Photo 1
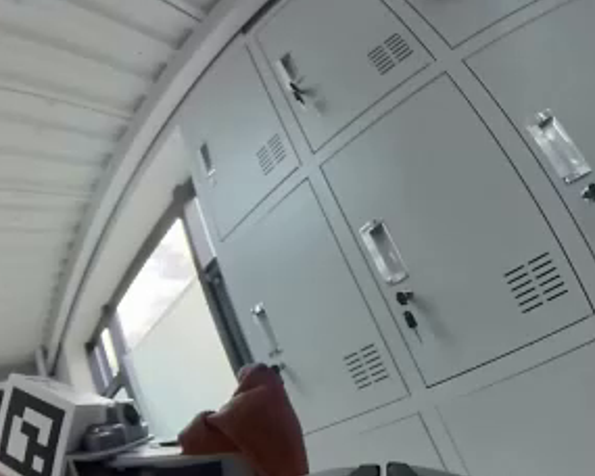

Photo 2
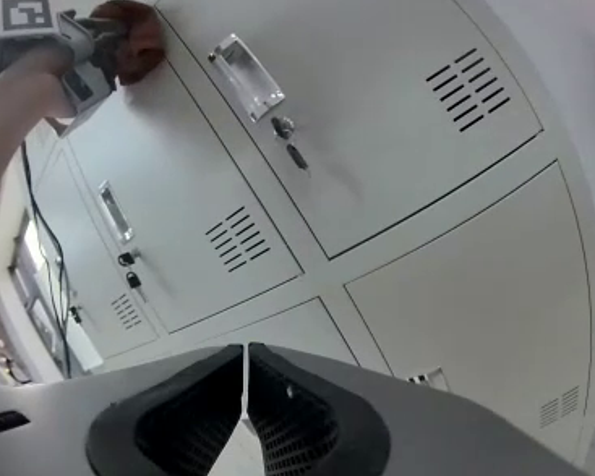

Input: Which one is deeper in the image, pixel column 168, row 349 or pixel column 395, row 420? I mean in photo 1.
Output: Pixel column 168, row 349
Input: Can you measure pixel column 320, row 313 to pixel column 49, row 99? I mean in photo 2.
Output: ~36.9 cm
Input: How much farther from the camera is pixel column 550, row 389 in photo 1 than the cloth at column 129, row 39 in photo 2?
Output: 7.4 cm
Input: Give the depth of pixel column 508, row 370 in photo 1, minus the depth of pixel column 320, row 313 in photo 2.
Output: 5.1 cm
